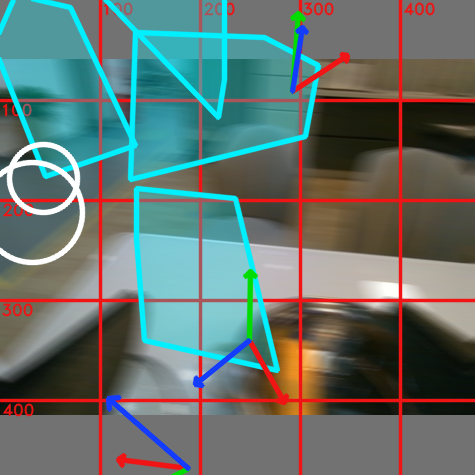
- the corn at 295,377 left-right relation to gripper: Right
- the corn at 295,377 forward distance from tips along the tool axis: 13.8 cm
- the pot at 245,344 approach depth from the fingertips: 16.3 cm
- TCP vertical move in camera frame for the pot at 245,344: Down
